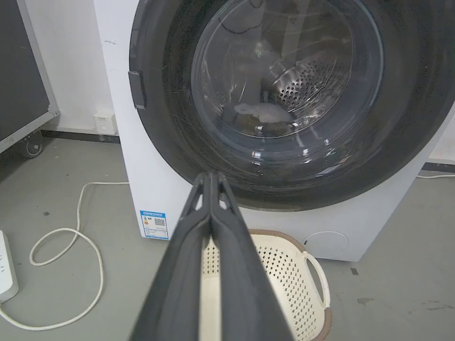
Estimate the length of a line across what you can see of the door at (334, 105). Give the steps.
Actual size ≈ 48.5 cm
Edges: (135, 105), (451, 105)
Apparent size = 451 - 135 = 316 px
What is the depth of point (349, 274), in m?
0.625
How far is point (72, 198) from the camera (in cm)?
84.6
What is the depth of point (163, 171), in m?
0.520
